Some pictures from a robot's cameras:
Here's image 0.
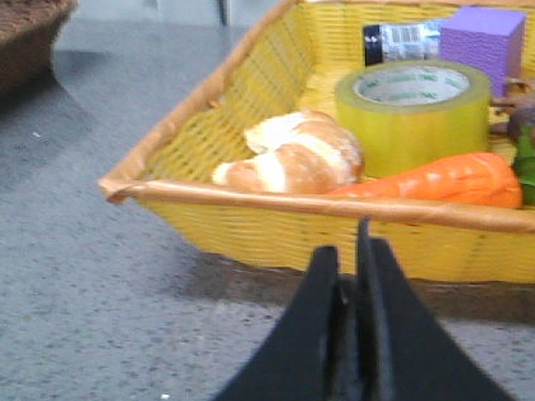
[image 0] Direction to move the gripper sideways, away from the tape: left.
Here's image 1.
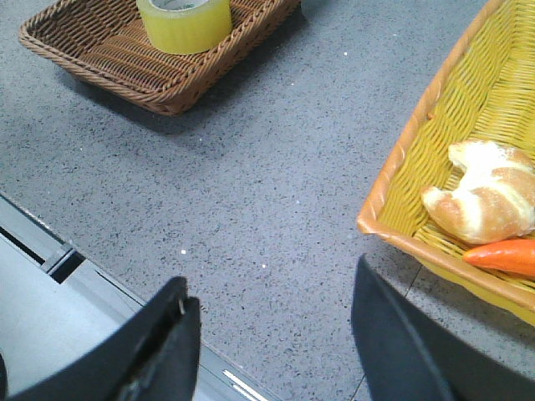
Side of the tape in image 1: left.
